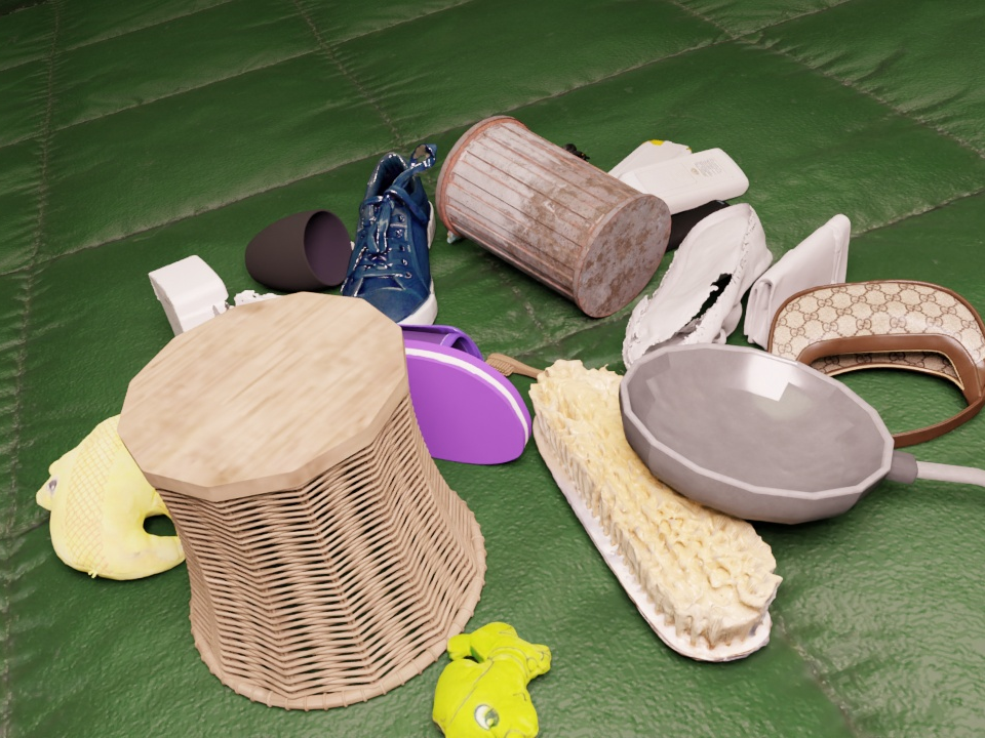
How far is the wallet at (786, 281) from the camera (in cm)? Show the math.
Opposite edges: (743, 326), (850, 239)
True size across the view ≈ 11.7 cm
Size in pixels = √((850 - 743)² + (326 - 239)²) = 138 px
Focal length ≈ 940 px
Depth = focal length × true size / size in pixels = 940 × 11.7 / 138 = 79.7 cm
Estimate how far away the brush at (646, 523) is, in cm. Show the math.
Opposite edges: (539, 373), (764, 645)
True size across the view ≈ 25.2 cm
Size in pixels = √((764 - 539)² + (645 - 373)²) = 353 px
Depth = focal length × true size / size in pixels = 940 × 25.2 / 353 = 67.1 cm
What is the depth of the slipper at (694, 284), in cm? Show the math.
Opposite edges: (748, 203), (629, 368)
True size across the view ≈ 17.6 cm
Size in pixels = √((748 - 629)² + (368 - 203)²) = 203 px
Depth = focal length × true size / size in pixels = 940 × 17.6 / 203 = 81.5 cm
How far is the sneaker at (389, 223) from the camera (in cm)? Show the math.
Opposite edges: (392, 152), (393, 321)
True size across the view ≈ 17.5 cm
Size in pixels = √((393 - 392)² + (321 - 152)²) = 169 px
Depth = focal length × true size / size in pixels = 940 × 17.5 / 169 = 97.3 cm
